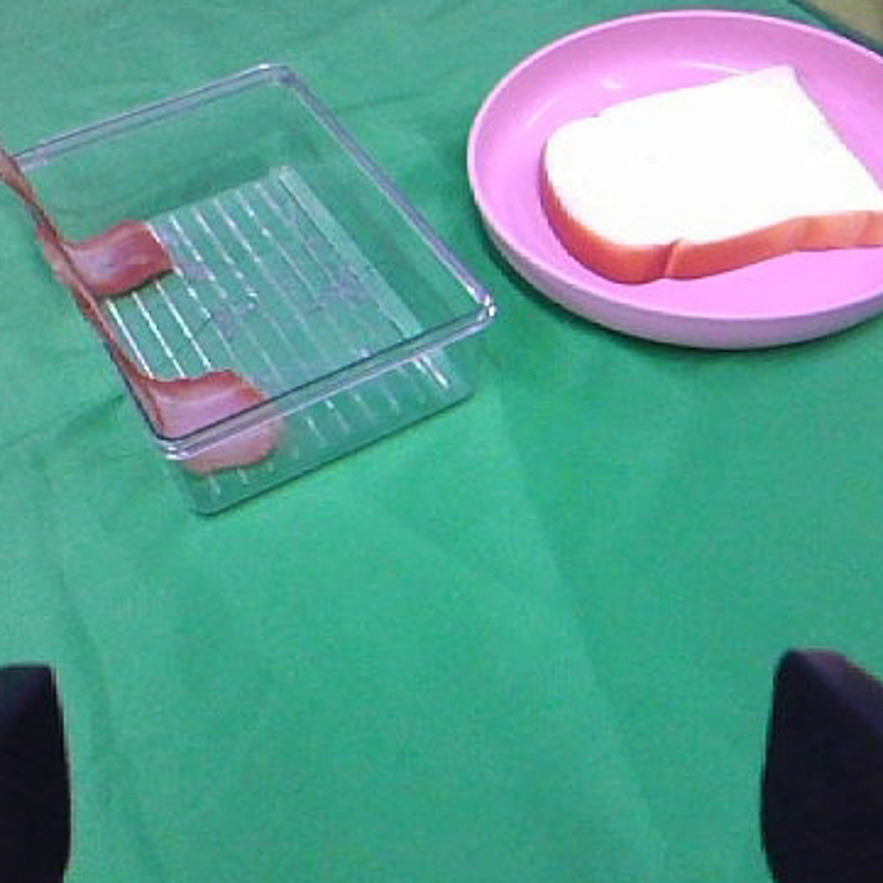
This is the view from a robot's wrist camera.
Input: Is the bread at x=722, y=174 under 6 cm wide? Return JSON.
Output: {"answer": false}
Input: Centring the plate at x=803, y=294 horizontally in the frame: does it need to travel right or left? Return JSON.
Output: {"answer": "left"}
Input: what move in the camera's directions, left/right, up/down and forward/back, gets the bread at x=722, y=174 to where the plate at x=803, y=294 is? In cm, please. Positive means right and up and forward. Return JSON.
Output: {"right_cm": 2.9, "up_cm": -5.3, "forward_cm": -1.7}
